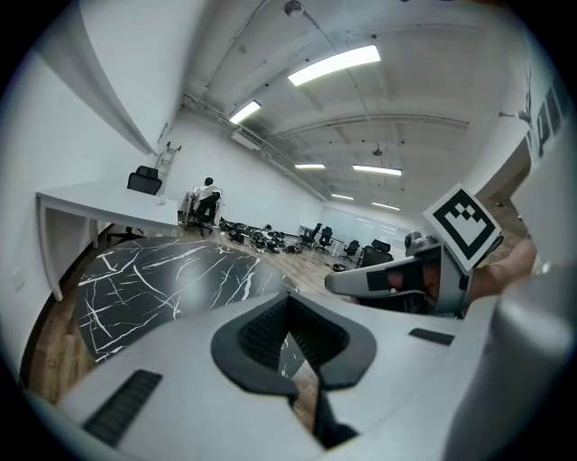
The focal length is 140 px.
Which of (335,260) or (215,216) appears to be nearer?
(215,216)

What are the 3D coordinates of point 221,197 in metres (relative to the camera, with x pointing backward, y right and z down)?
(-2.667, -1.370, -0.627)

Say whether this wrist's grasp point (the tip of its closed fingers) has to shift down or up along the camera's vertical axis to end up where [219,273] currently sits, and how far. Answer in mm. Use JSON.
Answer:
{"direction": "down", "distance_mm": 131}

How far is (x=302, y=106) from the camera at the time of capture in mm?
2451

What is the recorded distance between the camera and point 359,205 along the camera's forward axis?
6007 mm

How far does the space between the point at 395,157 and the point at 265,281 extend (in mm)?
4502

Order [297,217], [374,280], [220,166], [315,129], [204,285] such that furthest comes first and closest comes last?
[297,217] → [220,166] → [315,129] → [204,285] → [374,280]

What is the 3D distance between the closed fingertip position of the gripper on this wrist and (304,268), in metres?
3.106

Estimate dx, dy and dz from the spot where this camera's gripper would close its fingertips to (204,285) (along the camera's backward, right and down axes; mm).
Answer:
(-281, -280, 140)

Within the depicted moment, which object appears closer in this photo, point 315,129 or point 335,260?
point 315,129

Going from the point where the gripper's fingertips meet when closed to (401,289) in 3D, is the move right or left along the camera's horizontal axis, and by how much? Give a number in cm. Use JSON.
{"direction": "right", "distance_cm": 9.9}

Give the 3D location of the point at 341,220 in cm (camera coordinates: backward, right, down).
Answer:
(-623.8, 258.1, -35.3)

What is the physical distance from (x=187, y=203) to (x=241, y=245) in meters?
2.235

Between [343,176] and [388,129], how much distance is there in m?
3.398

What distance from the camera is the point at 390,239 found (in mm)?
5236

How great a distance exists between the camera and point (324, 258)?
481.6 centimetres

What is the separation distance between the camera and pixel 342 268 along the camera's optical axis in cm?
366.3

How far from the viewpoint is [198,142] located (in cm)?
322.8

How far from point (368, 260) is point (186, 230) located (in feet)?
11.910

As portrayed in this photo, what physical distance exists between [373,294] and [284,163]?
5555mm

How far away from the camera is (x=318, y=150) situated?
441.4 centimetres

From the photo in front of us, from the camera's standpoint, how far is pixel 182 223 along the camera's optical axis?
2722mm

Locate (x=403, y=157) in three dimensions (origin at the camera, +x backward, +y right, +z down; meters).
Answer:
(-2.782, 3.142, -1.906)

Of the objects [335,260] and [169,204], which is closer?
[169,204]

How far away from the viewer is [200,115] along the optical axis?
9.718 feet

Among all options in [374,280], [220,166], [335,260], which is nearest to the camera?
[374,280]

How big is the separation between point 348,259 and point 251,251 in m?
4.727
